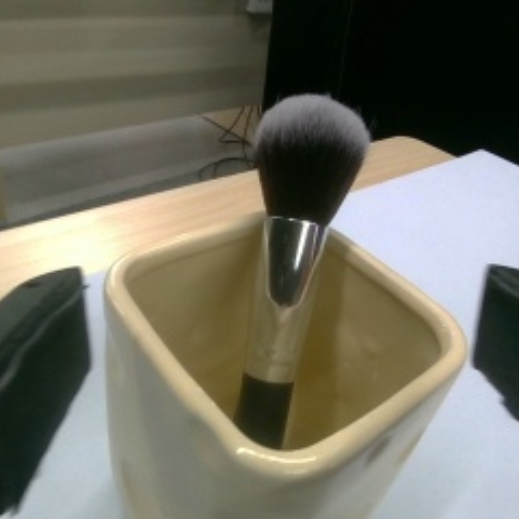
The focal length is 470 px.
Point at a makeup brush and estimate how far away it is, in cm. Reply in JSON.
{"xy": [310, 135], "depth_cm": 13.4}
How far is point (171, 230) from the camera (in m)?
0.38
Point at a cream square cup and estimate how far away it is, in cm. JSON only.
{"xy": [383, 351], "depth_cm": 15.3}
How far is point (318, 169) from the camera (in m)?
0.14
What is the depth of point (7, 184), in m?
1.46
